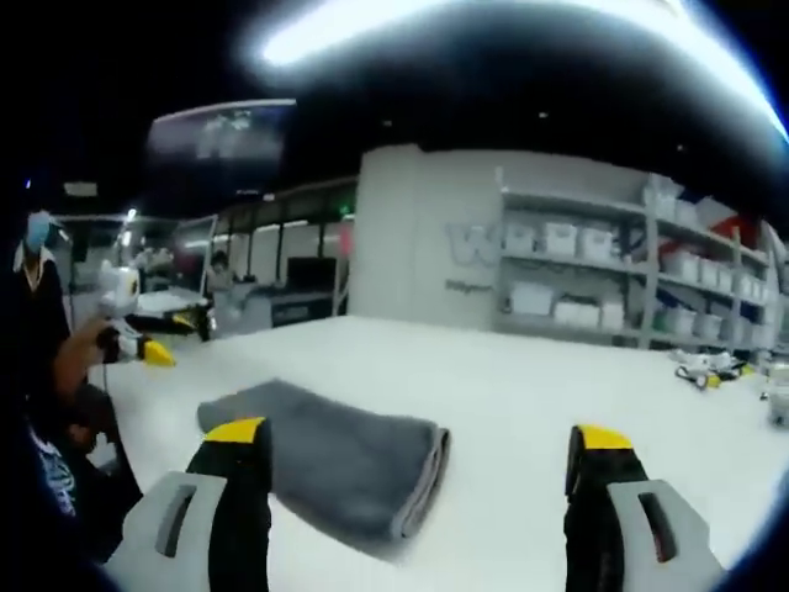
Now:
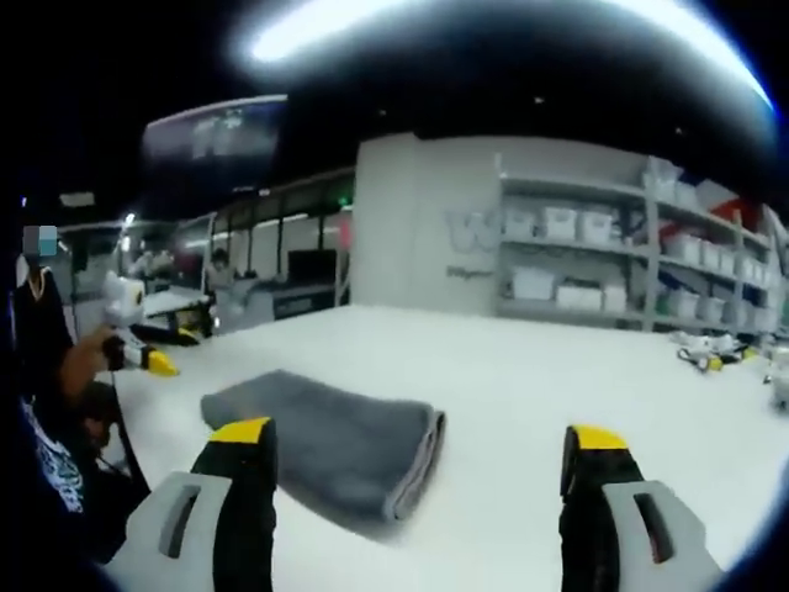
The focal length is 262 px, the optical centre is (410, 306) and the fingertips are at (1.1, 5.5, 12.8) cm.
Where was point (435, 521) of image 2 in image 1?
[442, 539]
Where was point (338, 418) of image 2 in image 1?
[339, 433]
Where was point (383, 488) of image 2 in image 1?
[390, 508]
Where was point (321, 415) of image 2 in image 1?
[321, 429]
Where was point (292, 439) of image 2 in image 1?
[292, 453]
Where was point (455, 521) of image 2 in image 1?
[461, 539]
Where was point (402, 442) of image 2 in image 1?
[406, 459]
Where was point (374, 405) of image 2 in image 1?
[376, 420]
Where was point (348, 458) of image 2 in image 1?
[350, 475]
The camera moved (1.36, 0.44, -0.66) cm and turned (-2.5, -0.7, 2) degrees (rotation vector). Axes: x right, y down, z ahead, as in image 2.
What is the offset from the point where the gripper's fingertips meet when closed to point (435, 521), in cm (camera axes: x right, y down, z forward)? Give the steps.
Same point in image 1: (442, 539)
Lens distortion: too large to triangulate
Estimated depth ~ 17.6 cm
Right of the camera ~ 2.3 cm
Down from the camera ~ 19.2 cm
Offset = (right, down, depth) - fingertips = (2.3, 19.2, 17.6) - (1.1, 5.5, 12.8) = (1.2, 13.7, 4.8) cm
Would closing now pinch that exact spot? no
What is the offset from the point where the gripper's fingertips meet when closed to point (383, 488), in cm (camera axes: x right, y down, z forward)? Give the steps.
Same point in image 1: (390, 508)
Lens distortion: too large to triangulate
Estimated depth ~ 18.8 cm
Right of the camera ~ -2.4 cm
Down from the camera ~ 15.8 cm
Offset = (right, down, depth) - fingertips = (-2.4, 15.8, 18.8) - (1.1, 5.5, 12.8) = (-3.5, 10.3, 6.0) cm
Would closing now pinch that exact spot? no
